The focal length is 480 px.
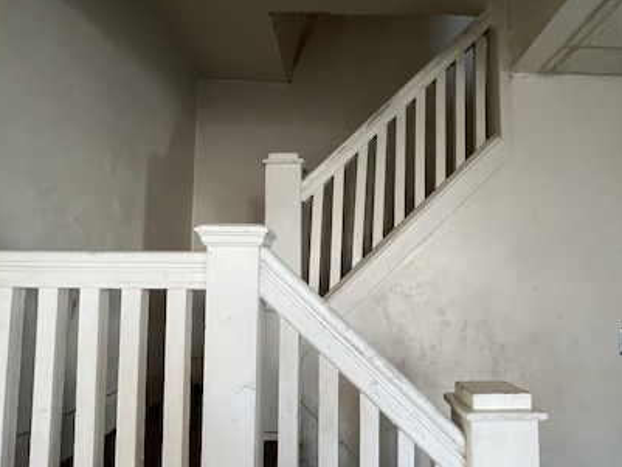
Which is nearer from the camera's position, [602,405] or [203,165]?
[602,405]

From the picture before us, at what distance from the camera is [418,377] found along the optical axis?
7.02ft

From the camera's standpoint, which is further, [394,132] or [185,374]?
[394,132]

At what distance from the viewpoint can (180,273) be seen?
1.24 metres

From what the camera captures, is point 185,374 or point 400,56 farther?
point 400,56

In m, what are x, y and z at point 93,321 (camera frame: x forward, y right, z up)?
(1.26, -0.54, -0.23)

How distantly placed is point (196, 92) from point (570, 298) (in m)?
2.86

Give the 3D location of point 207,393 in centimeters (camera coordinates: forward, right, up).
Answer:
(118, -25, -40)

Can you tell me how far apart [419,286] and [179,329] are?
1278 millimetres

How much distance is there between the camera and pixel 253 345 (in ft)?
3.88

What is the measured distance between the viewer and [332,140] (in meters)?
3.59

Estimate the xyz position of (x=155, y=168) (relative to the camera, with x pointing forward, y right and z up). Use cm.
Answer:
(291, -89, 37)

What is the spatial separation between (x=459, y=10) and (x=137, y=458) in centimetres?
256

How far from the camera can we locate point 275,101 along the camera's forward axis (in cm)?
364

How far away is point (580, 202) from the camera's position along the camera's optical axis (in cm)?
220

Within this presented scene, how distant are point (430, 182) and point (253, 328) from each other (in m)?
1.87

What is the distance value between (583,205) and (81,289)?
2129 mm

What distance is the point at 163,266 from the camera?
1.25 metres

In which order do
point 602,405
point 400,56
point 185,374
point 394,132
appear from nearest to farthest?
1. point 185,374
2. point 602,405
3. point 394,132
4. point 400,56

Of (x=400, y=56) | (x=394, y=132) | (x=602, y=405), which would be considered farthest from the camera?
(x=400, y=56)

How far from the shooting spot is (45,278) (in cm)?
127

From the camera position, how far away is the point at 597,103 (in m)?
2.26

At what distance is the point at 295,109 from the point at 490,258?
201 centimetres
